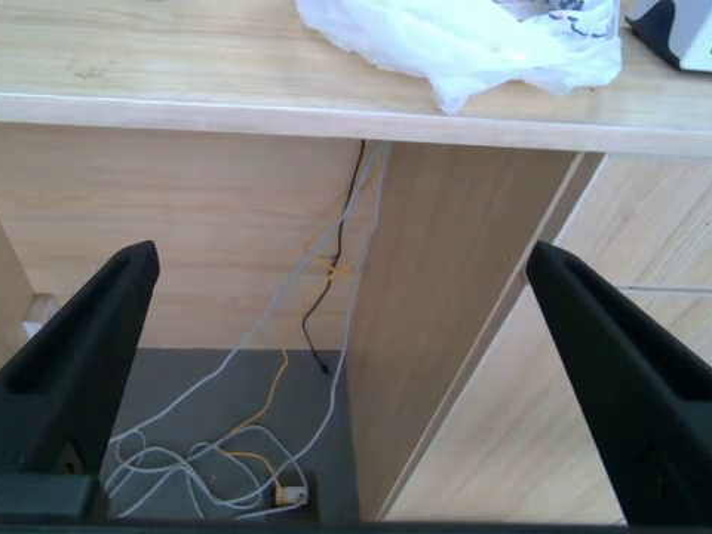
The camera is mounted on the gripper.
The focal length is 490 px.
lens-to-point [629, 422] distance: 97 mm
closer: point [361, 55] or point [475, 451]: Point [361, 55]
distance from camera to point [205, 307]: 1176 mm
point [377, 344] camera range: 958 mm
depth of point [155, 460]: 1085 mm
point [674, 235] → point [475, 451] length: 398 mm
